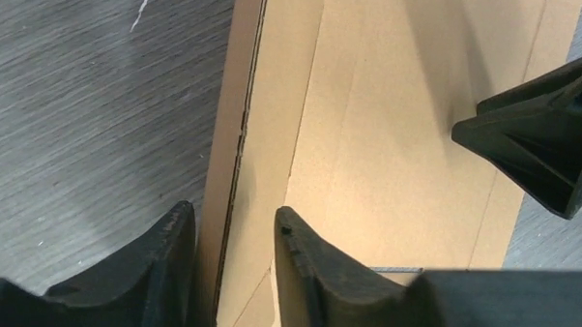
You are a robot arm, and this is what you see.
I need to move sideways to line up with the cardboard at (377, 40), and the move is 8 centimetres right.
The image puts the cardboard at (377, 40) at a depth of 24 centimetres.
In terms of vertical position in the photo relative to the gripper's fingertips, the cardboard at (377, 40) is further up.
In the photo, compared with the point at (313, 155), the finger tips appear lower.
